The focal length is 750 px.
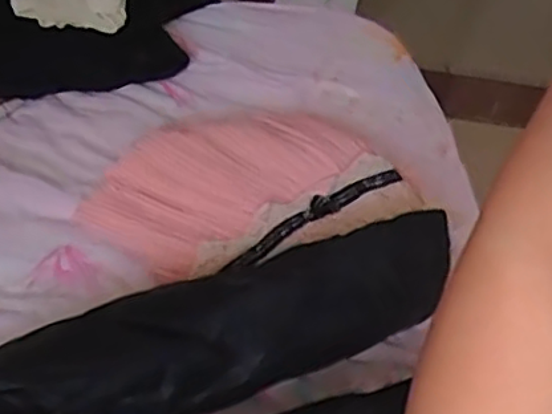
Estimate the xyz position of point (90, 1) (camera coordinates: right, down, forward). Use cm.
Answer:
(-22.2, -24.7, 87.0)

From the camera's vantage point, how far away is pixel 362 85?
1053 mm

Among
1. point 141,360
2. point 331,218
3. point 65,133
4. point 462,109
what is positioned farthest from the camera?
point 462,109

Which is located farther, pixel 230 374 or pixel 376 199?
pixel 376 199

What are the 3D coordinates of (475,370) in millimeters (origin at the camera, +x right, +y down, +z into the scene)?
(87, 72, 343)

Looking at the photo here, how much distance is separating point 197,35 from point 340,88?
8.60 inches

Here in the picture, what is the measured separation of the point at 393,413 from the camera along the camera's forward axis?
0.547m

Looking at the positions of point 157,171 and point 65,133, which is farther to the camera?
point 65,133

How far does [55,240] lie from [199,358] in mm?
257

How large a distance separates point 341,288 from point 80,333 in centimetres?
20.7

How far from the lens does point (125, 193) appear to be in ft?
2.391

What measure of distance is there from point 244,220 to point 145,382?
242 mm

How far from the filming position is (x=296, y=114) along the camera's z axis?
94.2cm

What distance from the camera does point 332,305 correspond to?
0.593 m

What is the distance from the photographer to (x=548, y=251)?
1.059 feet

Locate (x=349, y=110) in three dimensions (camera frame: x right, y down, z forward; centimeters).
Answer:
(9.8, -12.9, 100.1)

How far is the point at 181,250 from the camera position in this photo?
27.33 inches

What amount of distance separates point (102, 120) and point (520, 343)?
0.635m

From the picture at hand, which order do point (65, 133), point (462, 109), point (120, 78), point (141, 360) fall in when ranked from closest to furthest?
point (141, 360), point (65, 133), point (120, 78), point (462, 109)

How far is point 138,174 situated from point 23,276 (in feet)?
0.501

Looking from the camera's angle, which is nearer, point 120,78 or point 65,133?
point 65,133

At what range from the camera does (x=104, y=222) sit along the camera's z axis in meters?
0.715

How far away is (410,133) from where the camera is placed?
100.1 cm
